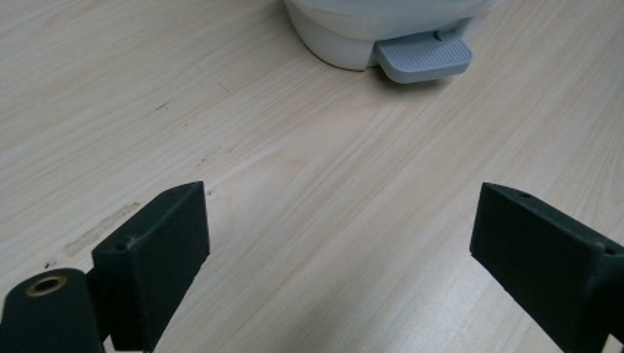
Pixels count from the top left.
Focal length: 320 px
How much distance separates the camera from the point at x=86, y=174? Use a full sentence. From the lens, the point at x=86, y=174 is about 201 millimeters away.
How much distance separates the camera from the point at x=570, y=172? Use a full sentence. From the lens, the point at x=570, y=172 is about 226 millimeters away.
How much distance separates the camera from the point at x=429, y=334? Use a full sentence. From the lens, the point at x=429, y=334 is about 169 millimeters away.
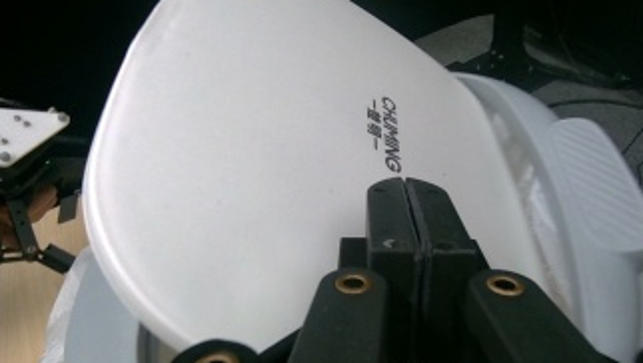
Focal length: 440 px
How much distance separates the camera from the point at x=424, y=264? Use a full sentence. From the lens, the point at x=424, y=264 is about 75 millimeters away.
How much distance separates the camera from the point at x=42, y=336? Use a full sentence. From the lens, the point at x=42, y=336 is about 476 millimeters away.
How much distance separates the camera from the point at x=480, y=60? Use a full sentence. From the lens, the point at x=480, y=60 is about 1651 millimeters away.
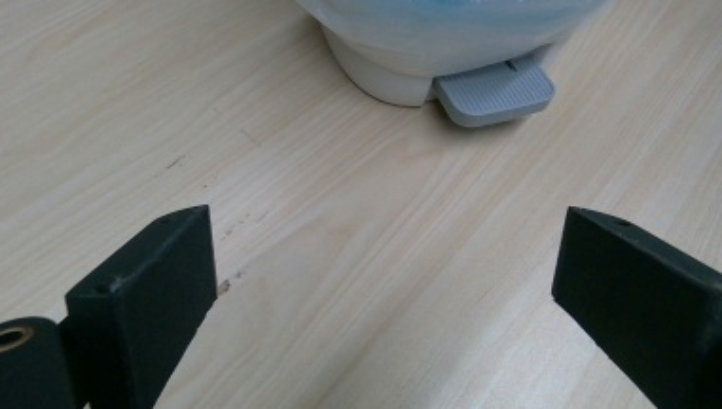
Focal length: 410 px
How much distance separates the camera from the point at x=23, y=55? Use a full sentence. From the lens, the point at x=23, y=55 is about 272 millimeters away.
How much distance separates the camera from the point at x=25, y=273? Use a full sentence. From the lens, the point at x=25, y=273 is about 203 millimeters away.
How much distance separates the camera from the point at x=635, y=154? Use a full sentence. From the lens, the point at x=635, y=154 is about 270 millimeters away.
